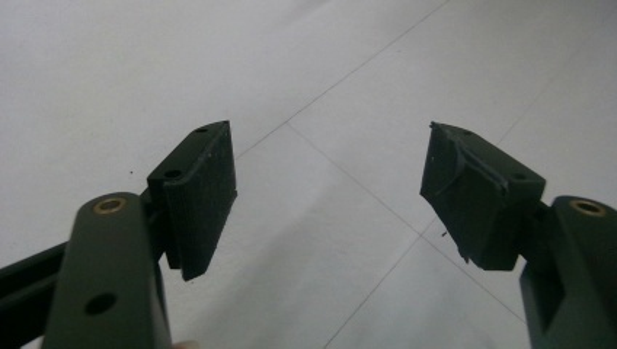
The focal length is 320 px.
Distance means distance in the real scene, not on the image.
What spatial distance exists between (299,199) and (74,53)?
18.1cm

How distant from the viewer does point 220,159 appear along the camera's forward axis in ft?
0.31

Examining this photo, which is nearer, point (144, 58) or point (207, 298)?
point (207, 298)

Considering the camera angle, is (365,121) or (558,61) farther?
(558,61)

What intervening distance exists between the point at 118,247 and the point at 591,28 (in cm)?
30.3

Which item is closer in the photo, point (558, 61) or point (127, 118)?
point (127, 118)

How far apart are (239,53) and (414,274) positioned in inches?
6.64

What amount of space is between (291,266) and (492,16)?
22.4 cm

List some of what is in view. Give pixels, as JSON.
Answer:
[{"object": "shiny gold ring", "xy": [109, 204]}]

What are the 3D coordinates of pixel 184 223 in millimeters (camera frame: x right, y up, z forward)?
(-30, -12, 76)

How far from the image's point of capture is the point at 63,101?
7.19 inches

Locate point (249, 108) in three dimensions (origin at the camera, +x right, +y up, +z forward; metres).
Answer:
(-0.033, 0.038, 0.183)

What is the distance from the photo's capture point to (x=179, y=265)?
0.08m

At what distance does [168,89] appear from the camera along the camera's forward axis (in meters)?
0.19

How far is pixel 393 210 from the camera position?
15.1cm

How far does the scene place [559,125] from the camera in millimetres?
175

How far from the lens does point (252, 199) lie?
0.15 metres

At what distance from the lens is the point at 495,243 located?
7.8 centimetres
